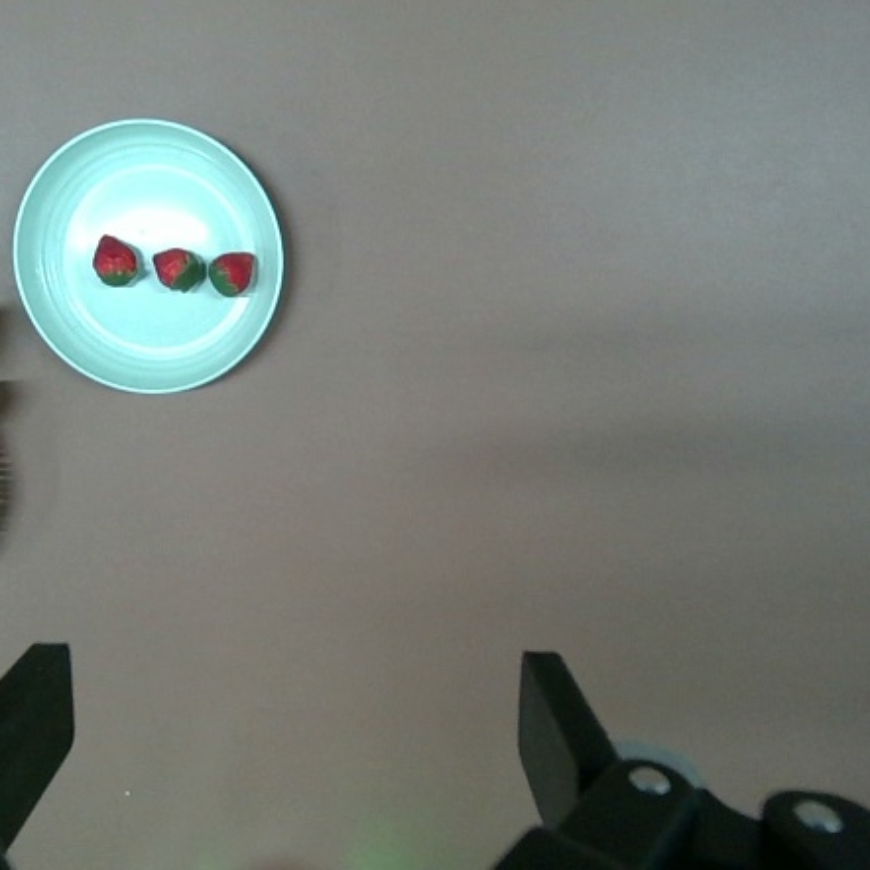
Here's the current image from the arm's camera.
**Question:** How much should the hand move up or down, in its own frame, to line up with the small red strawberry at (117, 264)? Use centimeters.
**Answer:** 13 centimeters up

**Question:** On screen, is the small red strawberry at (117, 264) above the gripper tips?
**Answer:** yes

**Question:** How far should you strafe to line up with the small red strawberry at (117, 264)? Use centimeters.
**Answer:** 15 centimeters left

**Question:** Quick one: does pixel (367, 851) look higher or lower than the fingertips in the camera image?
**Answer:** lower

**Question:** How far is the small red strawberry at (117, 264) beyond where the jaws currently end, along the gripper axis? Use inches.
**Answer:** approximately 16 inches

